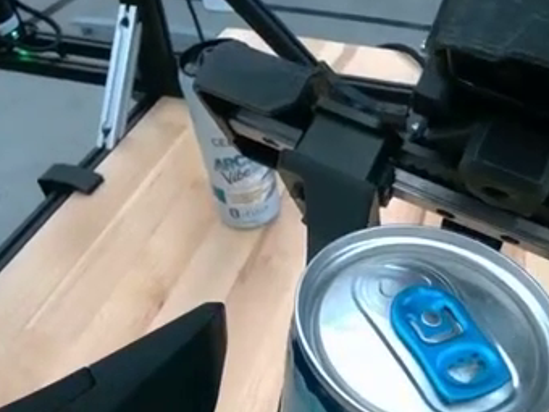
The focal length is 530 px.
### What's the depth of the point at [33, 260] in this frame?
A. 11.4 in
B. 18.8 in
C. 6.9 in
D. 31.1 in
B.

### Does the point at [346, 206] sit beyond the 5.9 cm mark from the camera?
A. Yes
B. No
A.

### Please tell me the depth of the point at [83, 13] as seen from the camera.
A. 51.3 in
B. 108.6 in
B.

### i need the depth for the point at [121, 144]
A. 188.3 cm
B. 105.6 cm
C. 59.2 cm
C.

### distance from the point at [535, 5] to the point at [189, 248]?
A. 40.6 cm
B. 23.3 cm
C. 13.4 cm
A.

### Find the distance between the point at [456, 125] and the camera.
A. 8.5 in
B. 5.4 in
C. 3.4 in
B.

